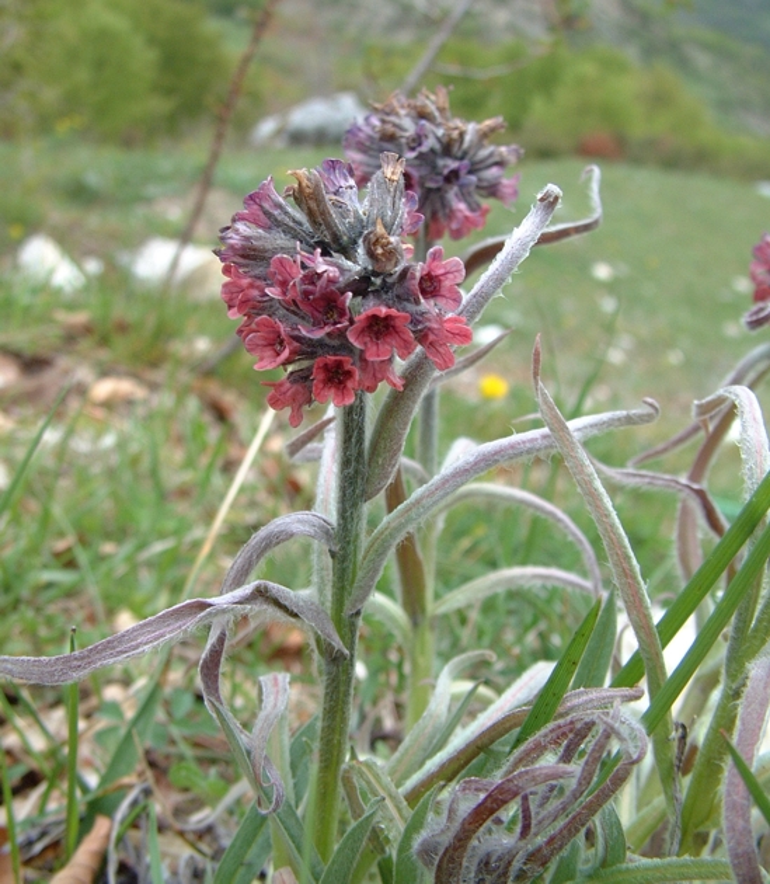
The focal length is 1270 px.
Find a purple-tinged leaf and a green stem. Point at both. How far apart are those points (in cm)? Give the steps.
Purple-tinged leaf: at (420, 361), depth ≈ 24.2 cm
Green stem: at (341, 620), depth ≈ 25.1 cm
Offset in the image plane ≈ 5.3 cm
Depth offset = 25.1 - 24.2 = 0.9 cm
Straight-line distance = √(offset in the image plane² + depth offset²) = √(5.3² + 0.9²) = 5.4 cm
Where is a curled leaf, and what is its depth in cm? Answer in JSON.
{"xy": [466, 476], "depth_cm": 24.6}
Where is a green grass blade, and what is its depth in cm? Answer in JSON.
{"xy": [70, 762], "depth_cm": 27.6}
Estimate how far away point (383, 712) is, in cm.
38.5
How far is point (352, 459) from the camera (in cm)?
24.2
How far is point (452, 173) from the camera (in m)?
0.32
